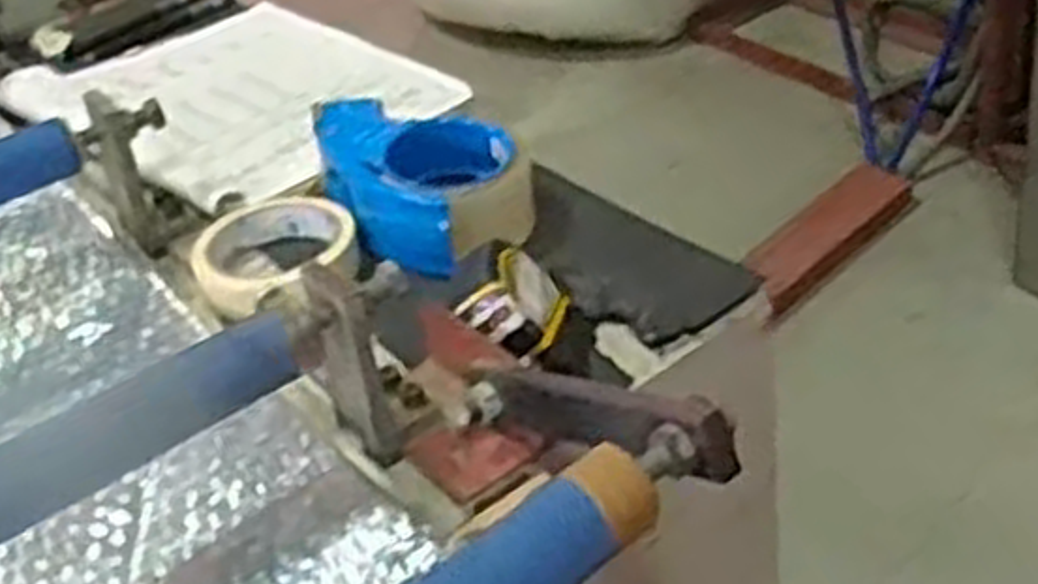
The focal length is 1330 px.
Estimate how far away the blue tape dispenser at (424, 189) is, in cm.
83.9
